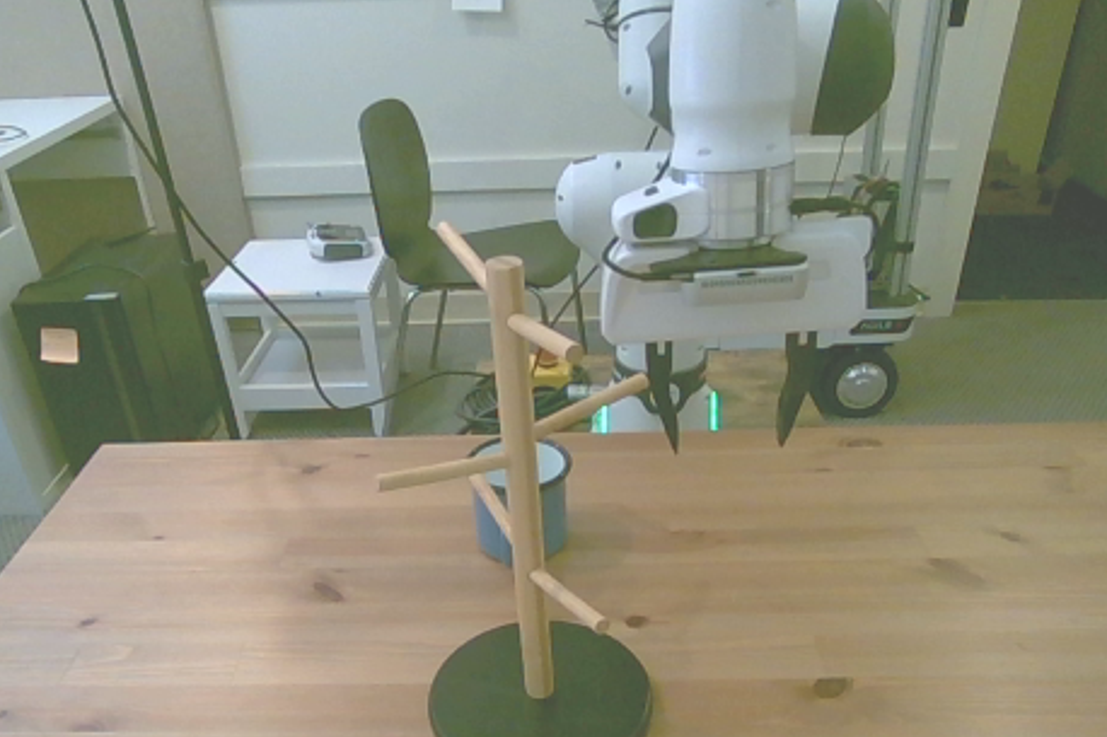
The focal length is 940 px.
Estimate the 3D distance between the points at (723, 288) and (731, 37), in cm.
17.1
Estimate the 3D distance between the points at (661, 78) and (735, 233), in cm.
12.9
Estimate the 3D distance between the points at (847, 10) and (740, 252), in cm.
19.0
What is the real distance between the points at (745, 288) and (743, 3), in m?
0.190
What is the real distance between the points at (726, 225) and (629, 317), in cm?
9.9
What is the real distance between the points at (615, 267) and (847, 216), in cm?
17.3
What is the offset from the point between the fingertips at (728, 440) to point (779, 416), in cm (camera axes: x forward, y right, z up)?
-1.7, 3.7, 1.8
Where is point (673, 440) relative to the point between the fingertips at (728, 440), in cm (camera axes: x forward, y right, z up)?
-1.0, -4.8, -0.1
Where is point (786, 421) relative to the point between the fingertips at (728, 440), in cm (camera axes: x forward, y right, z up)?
-2.2, 4.2, 1.4
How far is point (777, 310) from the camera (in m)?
0.703
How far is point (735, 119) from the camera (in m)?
0.620
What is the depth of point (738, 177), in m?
0.634
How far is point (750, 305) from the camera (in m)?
0.702
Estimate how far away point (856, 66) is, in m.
0.671
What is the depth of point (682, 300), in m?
0.702
